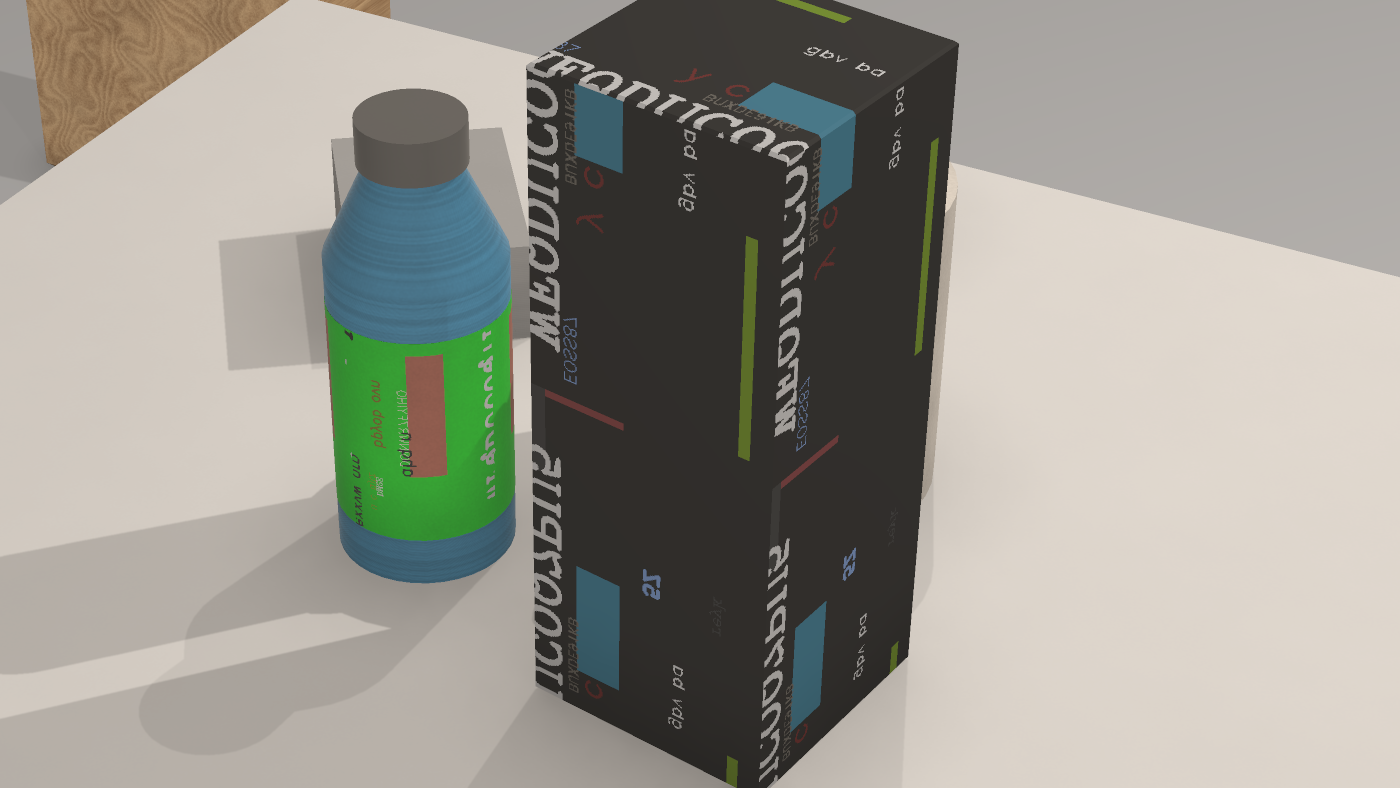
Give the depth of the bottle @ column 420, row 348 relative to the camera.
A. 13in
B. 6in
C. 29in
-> C
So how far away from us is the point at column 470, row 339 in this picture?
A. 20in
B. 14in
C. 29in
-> C
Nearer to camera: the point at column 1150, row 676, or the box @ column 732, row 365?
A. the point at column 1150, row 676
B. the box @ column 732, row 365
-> B
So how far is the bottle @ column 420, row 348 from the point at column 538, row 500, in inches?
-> 2in
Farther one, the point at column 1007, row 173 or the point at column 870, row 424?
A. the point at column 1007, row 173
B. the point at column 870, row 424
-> A
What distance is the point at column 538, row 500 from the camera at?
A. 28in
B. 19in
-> A
